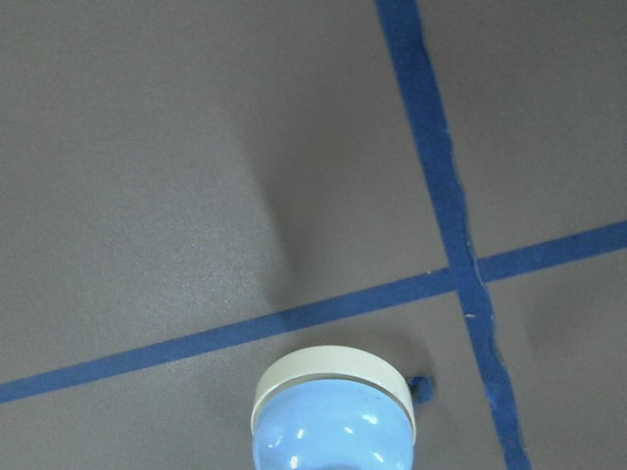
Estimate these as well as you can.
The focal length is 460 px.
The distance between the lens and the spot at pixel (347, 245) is 6in.
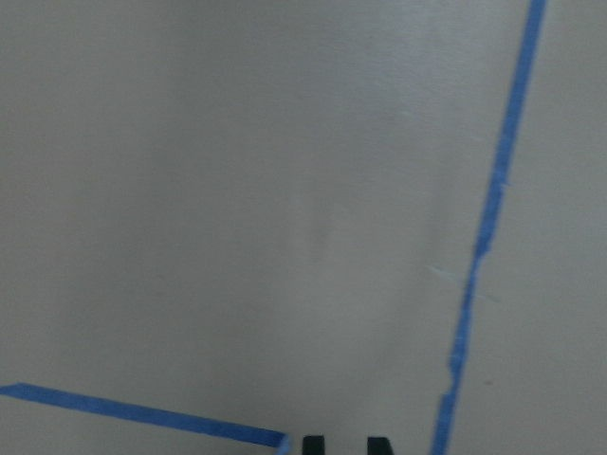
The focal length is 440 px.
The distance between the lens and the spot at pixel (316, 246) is 10in.
